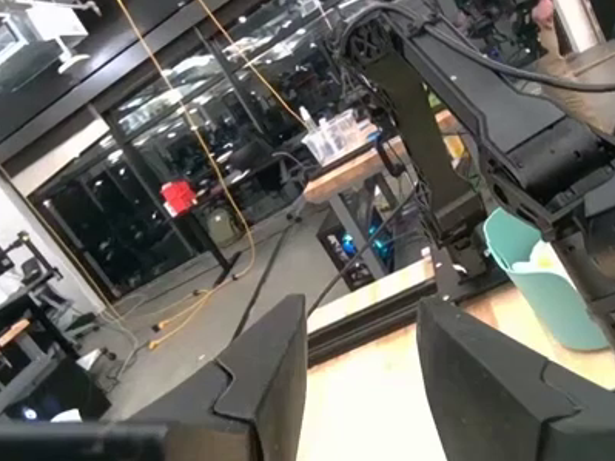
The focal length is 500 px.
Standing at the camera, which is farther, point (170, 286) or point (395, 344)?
point (170, 286)

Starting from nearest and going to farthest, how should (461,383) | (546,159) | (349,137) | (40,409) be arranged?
1. (461,383)
2. (546,159)
3. (349,137)
4. (40,409)

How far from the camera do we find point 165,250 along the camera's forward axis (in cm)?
509.7

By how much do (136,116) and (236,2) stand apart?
4.632 feet

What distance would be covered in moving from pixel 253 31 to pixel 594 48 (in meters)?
2.89

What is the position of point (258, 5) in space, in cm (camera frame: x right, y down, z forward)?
(-43.6, -200.1, 443.6)

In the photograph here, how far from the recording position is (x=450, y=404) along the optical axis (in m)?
0.09

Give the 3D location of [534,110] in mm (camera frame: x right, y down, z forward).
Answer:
(161, -85, 348)

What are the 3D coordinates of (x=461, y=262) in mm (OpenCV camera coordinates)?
(219, 46, 703)

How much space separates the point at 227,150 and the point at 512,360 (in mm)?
4831

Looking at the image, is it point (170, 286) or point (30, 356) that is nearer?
point (30, 356)

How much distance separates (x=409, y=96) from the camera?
0.54m

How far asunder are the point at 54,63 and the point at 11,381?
2.90 m

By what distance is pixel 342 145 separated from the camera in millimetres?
2268

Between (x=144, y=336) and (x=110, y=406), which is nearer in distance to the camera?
(x=110, y=406)

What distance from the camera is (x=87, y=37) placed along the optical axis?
4.59 metres

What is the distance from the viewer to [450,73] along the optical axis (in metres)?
0.39

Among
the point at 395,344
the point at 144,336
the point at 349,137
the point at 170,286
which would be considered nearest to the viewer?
the point at 395,344

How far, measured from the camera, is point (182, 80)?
464.9cm

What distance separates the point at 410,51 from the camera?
1.391 feet

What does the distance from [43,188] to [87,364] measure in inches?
79.68

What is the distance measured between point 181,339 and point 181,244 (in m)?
1.27

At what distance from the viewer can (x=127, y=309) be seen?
5.34 meters
